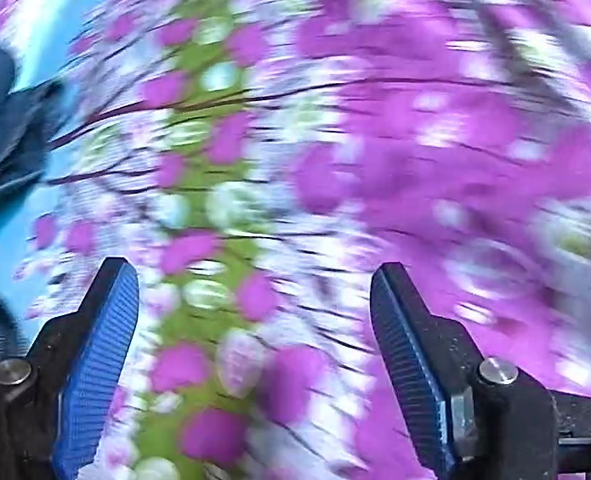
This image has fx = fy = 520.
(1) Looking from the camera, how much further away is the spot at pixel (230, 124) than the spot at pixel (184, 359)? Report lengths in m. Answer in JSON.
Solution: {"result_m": 0.036}
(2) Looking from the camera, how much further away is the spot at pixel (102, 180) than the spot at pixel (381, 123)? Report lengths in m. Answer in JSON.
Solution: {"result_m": 0.045}
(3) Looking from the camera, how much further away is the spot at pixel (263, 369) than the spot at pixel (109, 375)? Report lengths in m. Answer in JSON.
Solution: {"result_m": 0.057}
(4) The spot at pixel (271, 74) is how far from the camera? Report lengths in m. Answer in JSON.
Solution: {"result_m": 0.202}
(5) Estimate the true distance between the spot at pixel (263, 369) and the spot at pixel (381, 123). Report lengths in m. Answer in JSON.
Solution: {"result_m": 0.086}
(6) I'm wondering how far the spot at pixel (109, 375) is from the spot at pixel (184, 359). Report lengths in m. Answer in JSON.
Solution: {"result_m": 0.070}
